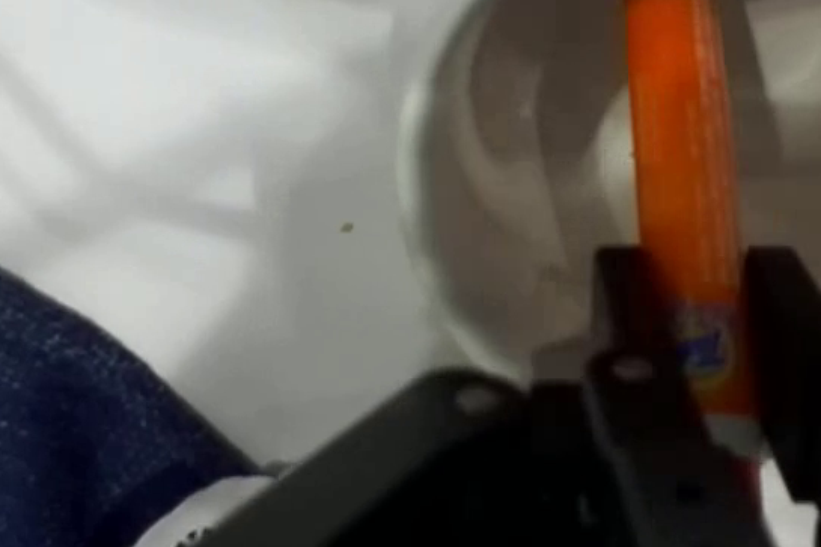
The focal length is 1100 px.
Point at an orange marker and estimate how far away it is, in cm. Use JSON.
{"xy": [674, 51], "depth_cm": 17.9}
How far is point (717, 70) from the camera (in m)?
0.179
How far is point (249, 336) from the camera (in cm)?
28.3
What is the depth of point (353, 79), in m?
0.251
